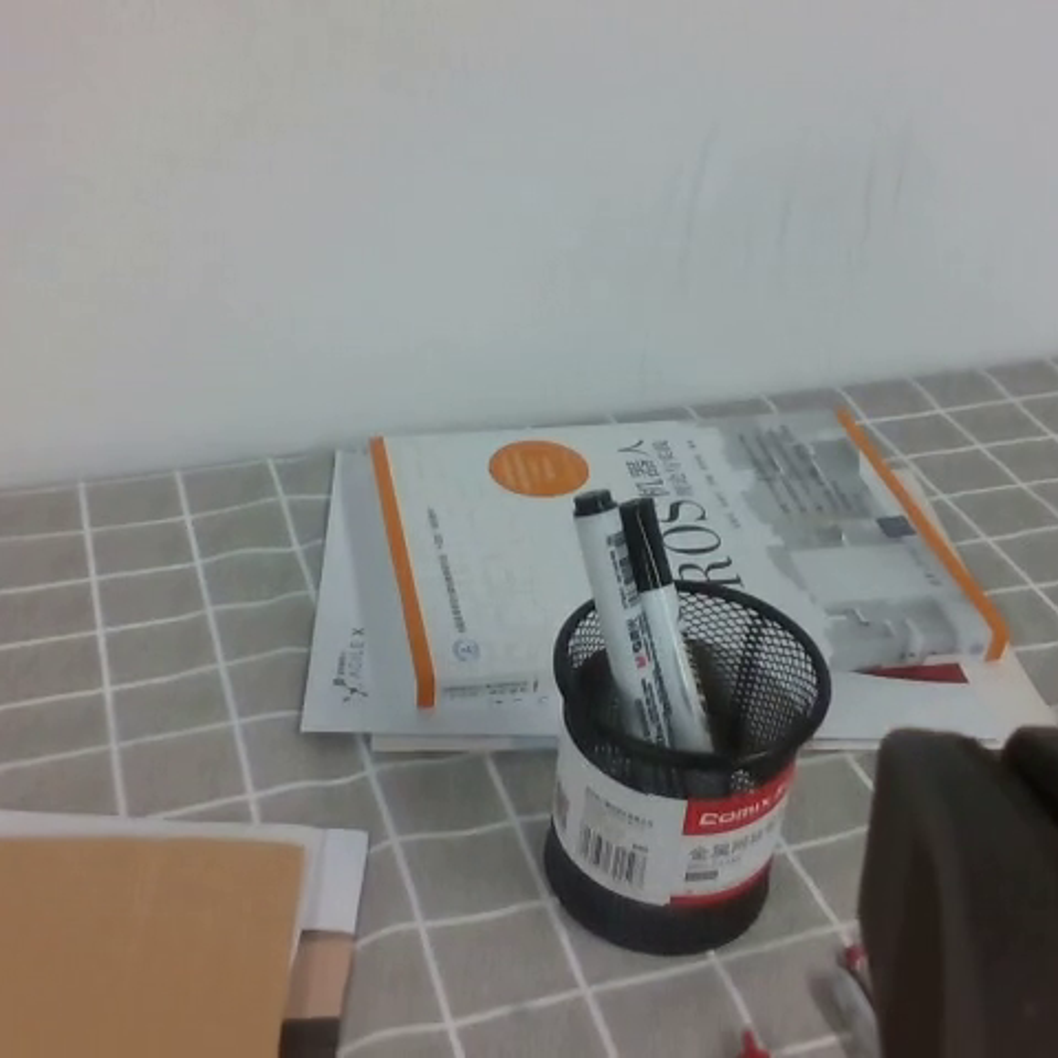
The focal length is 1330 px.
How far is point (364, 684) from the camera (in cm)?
58.0
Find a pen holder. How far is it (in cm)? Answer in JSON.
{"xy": [664, 836], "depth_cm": 44.0}
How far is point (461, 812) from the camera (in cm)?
52.7
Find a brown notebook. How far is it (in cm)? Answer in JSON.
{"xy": [12, 946], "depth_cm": 45.5}
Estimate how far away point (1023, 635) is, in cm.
62.5
